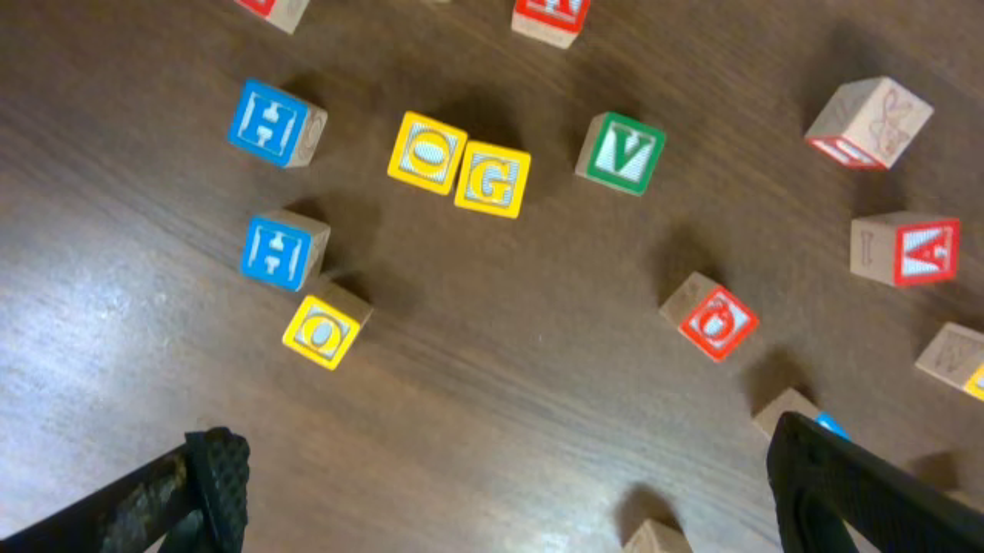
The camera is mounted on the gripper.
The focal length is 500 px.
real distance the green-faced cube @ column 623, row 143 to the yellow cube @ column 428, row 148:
9.1 centimetres
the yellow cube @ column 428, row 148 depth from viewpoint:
23.1 centimetres
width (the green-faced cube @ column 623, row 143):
3.5 centimetres
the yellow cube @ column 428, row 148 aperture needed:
3.0 centimetres
